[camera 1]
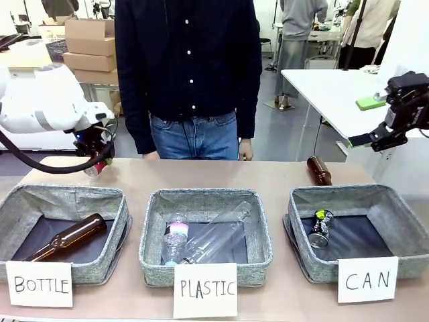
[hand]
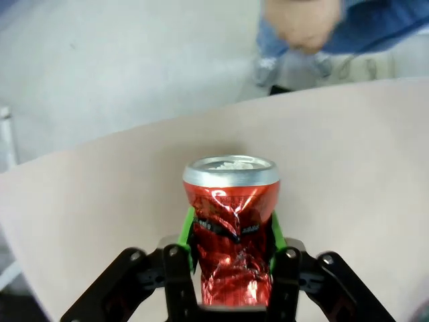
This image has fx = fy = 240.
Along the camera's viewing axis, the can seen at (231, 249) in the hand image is 11.2 cm out.
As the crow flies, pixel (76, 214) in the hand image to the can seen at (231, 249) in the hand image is 12.4 cm.
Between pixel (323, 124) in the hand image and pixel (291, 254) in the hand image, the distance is 9.4 cm.
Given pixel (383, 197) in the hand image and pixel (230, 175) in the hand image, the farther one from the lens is pixel (383, 197) in the hand image.
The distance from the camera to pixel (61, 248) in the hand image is 17.1 cm.
